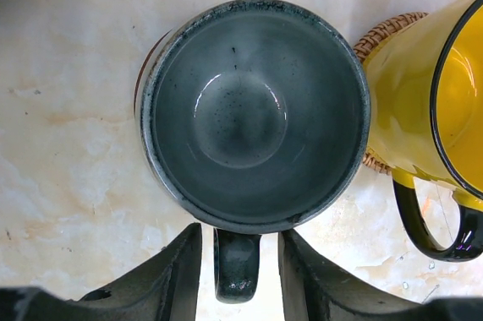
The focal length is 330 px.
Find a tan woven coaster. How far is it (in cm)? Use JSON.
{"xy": [372, 36], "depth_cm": 19.5}
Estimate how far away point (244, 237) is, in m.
0.133
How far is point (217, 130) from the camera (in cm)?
13.1
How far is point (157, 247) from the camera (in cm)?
21.8
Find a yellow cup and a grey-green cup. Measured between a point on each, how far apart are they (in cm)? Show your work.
Yellow cup: at (436, 76), depth: about 11.7 cm
Grey-green cup: at (252, 100), depth: about 13.0 cm
Difference across the image: about 6.5 cm
Depth difference = 13.0 - 11.7 = 1.3 cm
Straight-line distance = sqrt(difference across the image^2 + depth difference^2) = sqrt(6.5^2 + 1.3^2) = 6.6 cm
